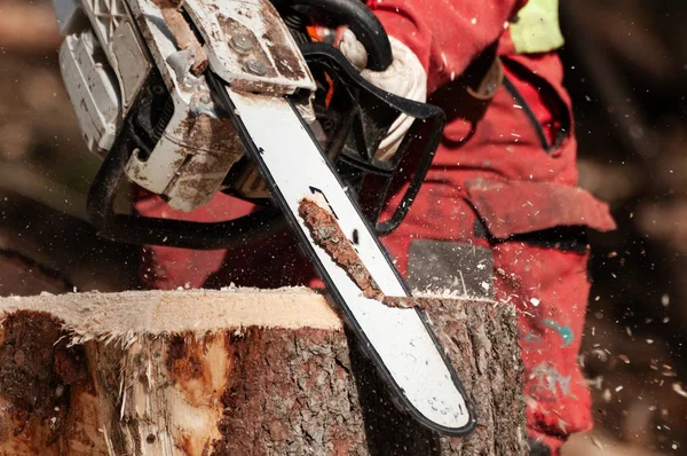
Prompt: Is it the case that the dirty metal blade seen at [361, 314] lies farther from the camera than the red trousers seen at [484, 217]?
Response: No.

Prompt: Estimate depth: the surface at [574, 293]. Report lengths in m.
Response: 1.89 meters.

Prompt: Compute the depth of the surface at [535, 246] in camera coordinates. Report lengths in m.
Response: 1.87 meters.

